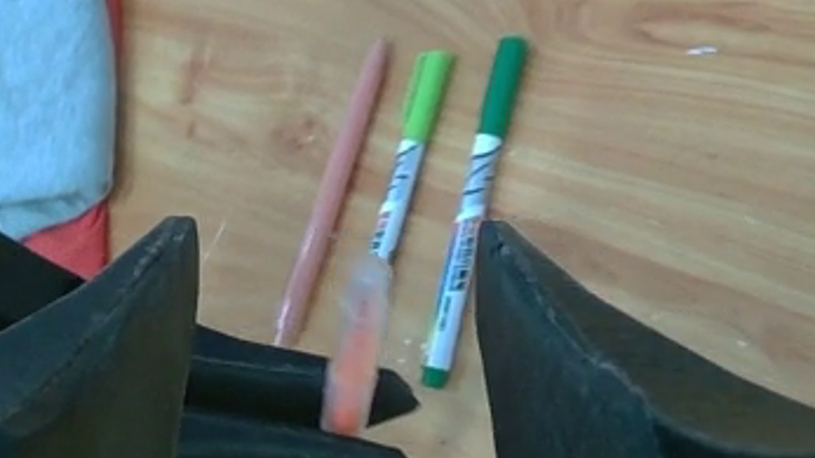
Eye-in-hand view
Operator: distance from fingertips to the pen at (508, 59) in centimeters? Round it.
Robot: Approximately 24 centimeters
